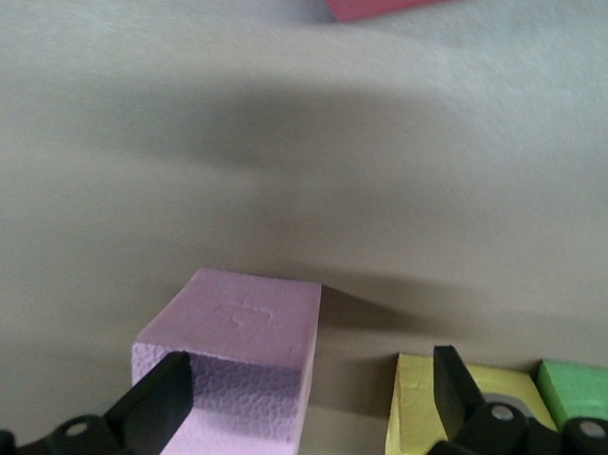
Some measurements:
Which direction, left or right, aligns the end effector with the pink cube at (237, 353)?
Left.

For this image, determine the depth of the pink cube at (237, 353). Give it in cm.
14.0 cm.

